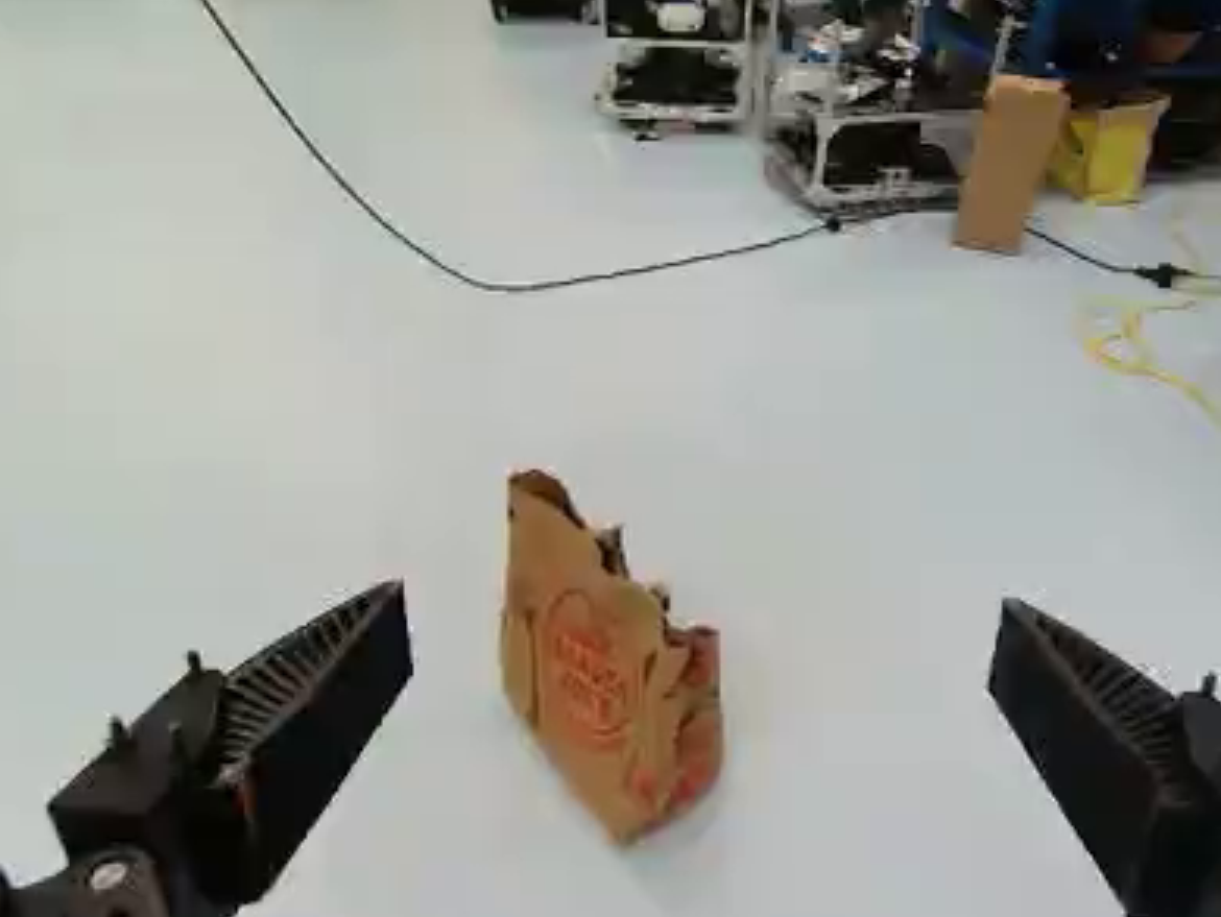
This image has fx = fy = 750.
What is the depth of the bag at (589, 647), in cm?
97.2
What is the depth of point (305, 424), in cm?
152.4
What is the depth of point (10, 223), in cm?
218.7
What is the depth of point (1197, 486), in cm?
144.4
